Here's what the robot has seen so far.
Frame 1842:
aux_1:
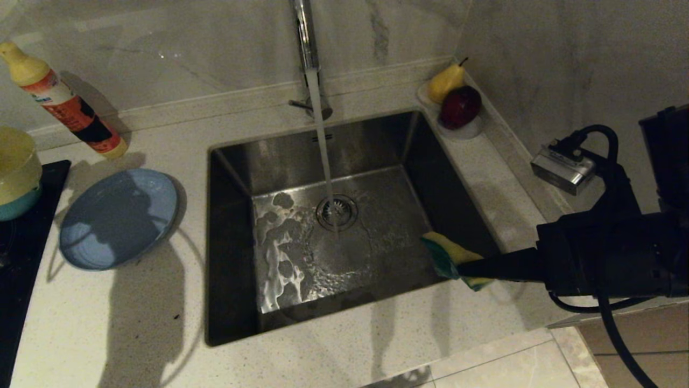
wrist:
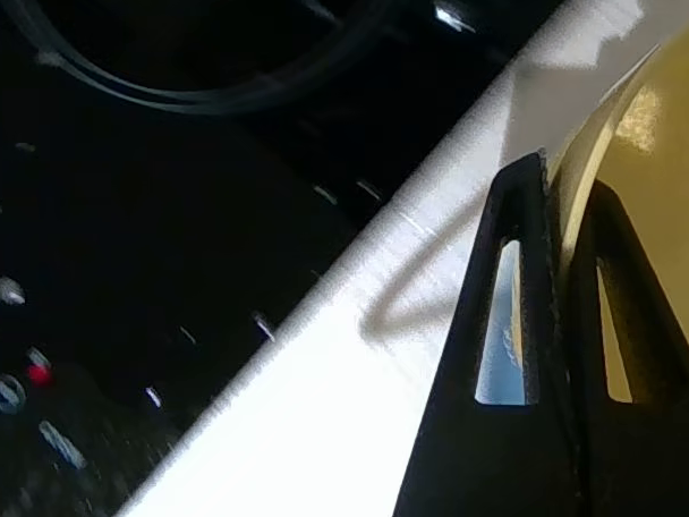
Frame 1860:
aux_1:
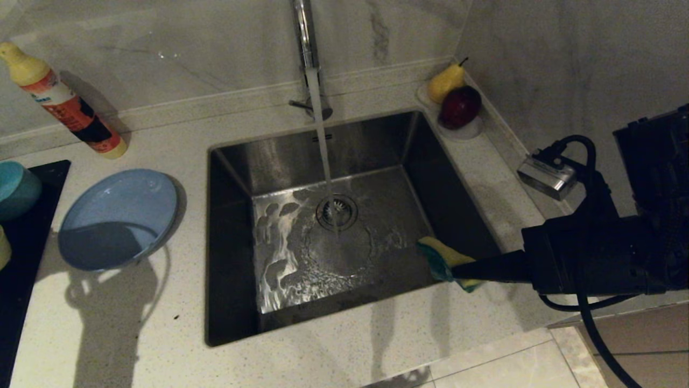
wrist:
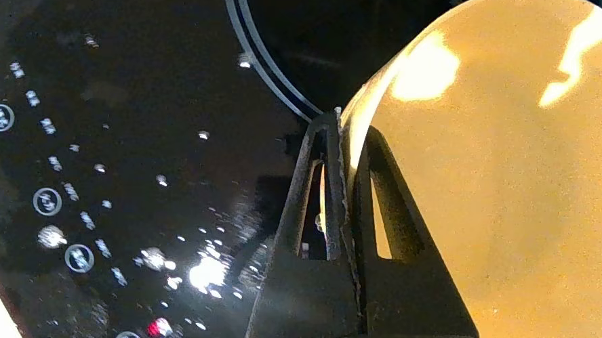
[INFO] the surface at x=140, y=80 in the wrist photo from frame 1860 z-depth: 20.9 centimeters.
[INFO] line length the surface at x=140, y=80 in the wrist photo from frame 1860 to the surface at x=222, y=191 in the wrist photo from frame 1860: 6.6 centimeters.
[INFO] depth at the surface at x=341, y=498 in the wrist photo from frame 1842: 33.6 centimeters.
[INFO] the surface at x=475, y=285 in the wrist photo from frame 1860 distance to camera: 17.3 centimeters.
